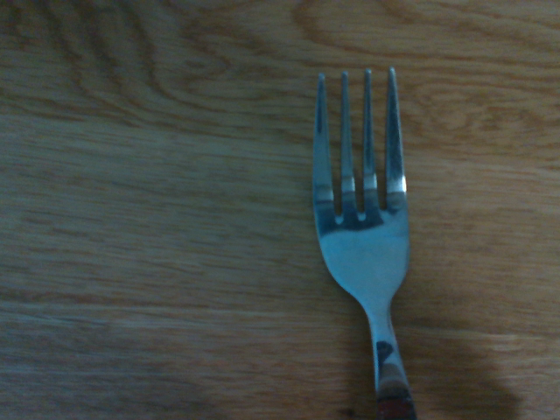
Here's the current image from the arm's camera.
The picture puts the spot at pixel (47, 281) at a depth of 15.4 centimetres.
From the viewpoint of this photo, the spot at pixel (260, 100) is 16.4 centimetres away.
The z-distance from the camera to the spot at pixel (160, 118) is 16.2 centimetres.
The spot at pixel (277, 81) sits 16.5 centimetres from the camera.
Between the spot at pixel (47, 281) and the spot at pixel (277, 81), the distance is 9.0 centimetres.
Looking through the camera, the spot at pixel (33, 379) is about 15.0 centimetres away.
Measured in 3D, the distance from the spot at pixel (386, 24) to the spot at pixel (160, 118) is 7.7 centimetres.
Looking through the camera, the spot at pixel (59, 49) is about 16.5 centimetres away.
